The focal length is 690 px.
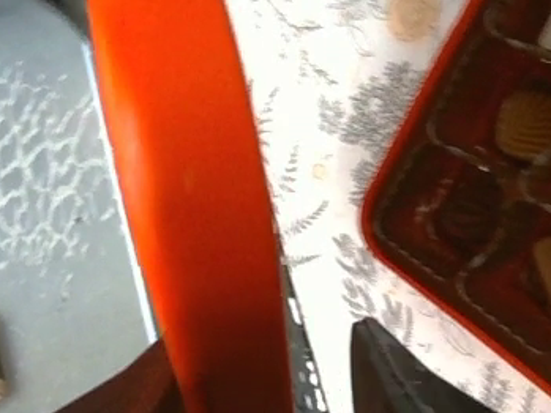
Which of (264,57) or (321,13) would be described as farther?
(264,57)

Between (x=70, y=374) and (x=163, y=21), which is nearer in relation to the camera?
(x=163, y=21)

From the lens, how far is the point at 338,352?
347 millimetres

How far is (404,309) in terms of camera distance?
322mm

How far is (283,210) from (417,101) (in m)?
0.134

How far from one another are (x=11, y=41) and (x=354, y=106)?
364mm

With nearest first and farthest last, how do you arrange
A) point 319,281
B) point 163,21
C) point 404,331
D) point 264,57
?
point 163,21, point 404,331, point 319,281, point 264,57

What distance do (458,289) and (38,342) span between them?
1.317 ft

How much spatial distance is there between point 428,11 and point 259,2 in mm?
111

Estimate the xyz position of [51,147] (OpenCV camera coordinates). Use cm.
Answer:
(-17.5, -4.6, 53.7)

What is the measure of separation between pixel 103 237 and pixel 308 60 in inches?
8.20

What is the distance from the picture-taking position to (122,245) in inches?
18.46

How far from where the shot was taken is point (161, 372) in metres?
0.105

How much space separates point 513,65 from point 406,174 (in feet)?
0.186

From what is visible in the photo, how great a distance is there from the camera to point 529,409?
0.916 feet

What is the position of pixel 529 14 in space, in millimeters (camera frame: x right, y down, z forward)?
(93, -70, 253)

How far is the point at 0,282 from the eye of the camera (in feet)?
1.947

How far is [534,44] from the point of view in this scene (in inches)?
10.05

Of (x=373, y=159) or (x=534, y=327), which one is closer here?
(x=534, y=327)

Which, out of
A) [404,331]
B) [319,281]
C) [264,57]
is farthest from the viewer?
[264,57]

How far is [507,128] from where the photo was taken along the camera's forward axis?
26.7 cm

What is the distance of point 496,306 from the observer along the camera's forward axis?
247mm

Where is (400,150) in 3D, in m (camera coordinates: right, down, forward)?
(0.048, -0.021, 0.264)
